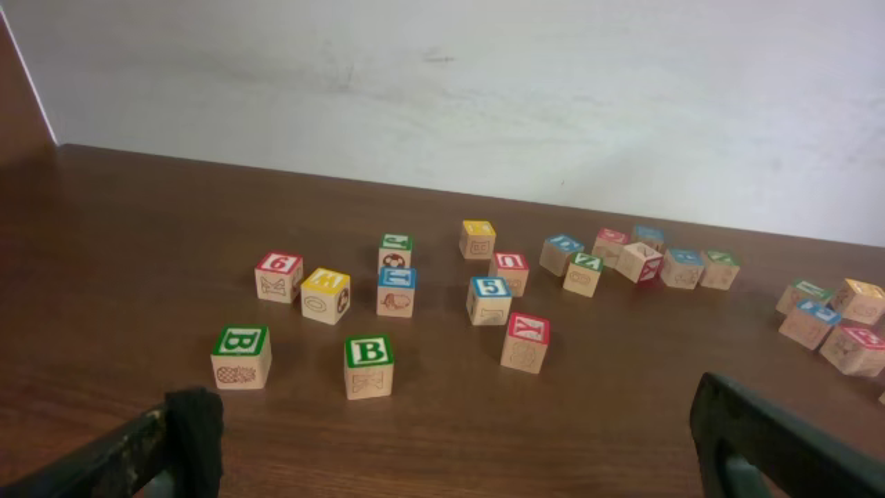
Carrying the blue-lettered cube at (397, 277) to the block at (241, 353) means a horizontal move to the left in the frame.
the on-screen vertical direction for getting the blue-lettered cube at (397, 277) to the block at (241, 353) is down
